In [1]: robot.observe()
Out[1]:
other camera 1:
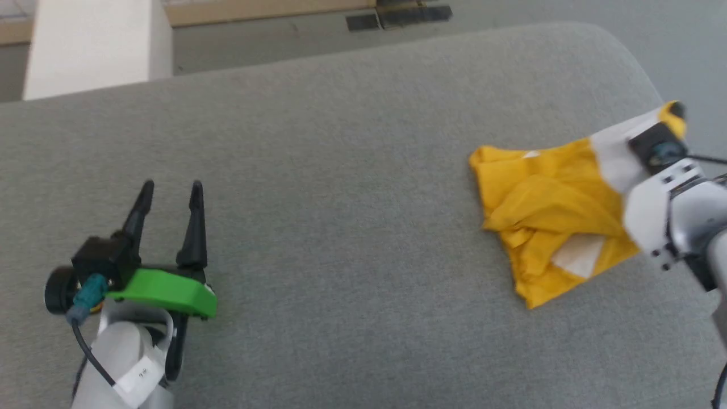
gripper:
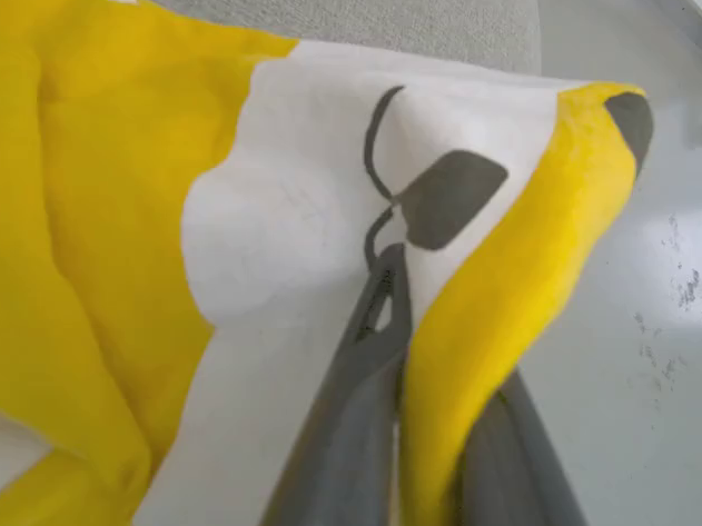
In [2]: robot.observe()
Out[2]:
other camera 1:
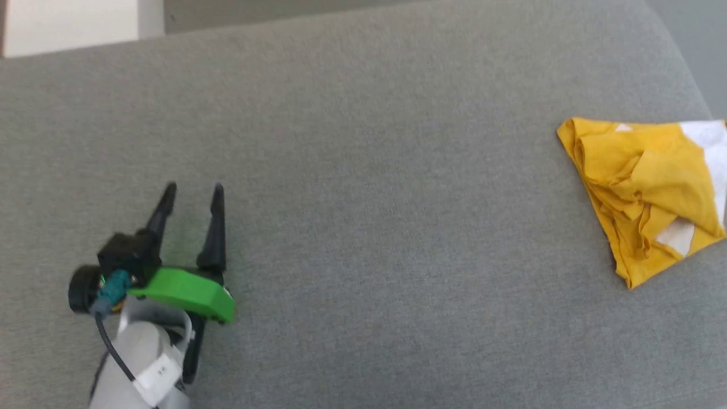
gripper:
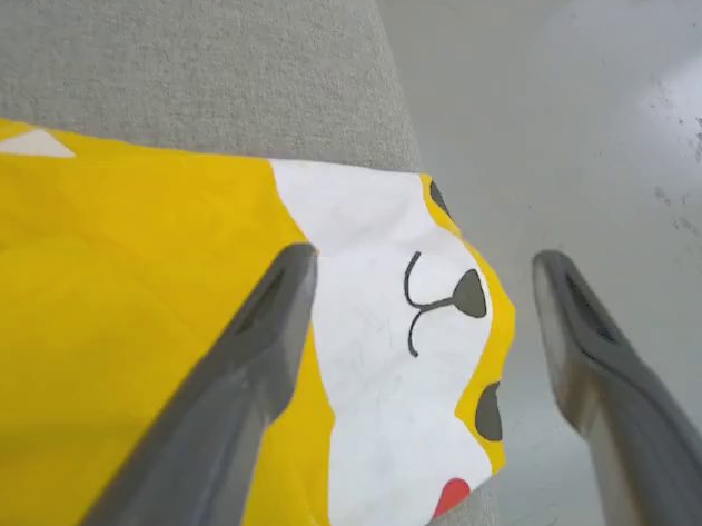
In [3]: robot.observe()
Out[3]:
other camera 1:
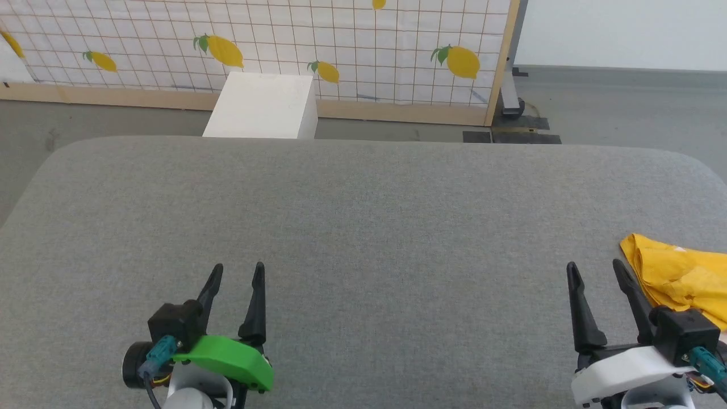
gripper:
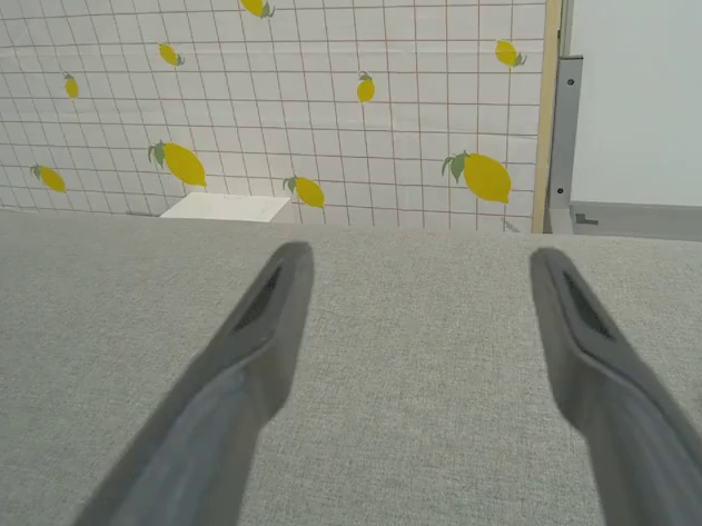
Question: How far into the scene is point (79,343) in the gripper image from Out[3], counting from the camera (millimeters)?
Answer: 367

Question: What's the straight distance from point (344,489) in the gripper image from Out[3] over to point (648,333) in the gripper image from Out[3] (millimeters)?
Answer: 201

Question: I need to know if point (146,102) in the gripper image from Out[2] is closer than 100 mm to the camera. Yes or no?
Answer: No

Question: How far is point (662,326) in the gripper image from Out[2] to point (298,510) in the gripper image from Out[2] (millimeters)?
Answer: 751

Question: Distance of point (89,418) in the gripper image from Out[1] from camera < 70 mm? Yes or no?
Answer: No

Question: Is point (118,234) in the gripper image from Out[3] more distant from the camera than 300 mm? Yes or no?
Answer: Yes

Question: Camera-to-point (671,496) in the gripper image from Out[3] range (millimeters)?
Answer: 61

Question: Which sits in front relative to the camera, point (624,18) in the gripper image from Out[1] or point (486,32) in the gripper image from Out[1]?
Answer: point (486,32) in the gripper image from Out[1]

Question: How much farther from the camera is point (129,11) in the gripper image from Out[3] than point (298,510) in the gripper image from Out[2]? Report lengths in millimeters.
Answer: 787

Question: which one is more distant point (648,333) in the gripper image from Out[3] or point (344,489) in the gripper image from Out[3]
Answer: point (648,333) in the gripper image from Out[3]

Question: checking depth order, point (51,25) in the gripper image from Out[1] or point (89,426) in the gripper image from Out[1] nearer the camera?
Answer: point (89,426) in the gripper image from Out[1]

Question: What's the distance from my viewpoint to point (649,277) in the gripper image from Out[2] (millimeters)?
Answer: 769

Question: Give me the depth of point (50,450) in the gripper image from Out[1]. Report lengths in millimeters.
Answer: 133

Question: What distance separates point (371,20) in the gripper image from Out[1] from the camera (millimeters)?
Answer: 250

